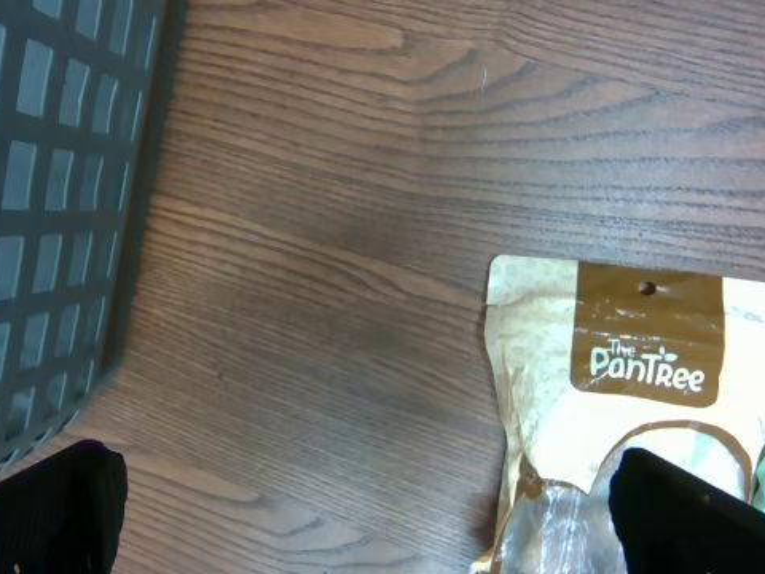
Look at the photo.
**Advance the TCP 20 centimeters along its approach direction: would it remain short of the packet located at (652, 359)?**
No

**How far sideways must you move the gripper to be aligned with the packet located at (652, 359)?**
Right by 5.5 inches

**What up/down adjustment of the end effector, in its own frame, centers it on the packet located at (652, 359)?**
Down by 2.6 inches

